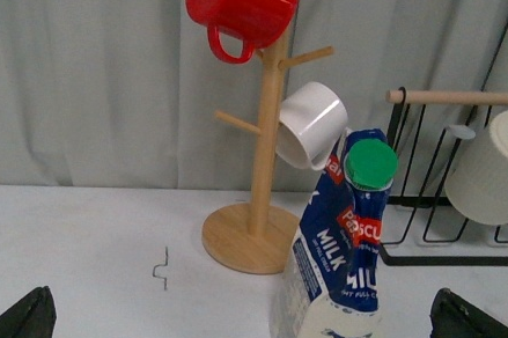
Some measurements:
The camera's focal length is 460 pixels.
Q1. Does the TCP fall short of the round green cap @ x=370, y=164 after 10 centimetres along its heading?
A. No B. Yes
A1. B.

Q2. Before grasping the round green cap @ x=370, y=164, should you move the gripper right?
A. No B. Yes
A2. B.

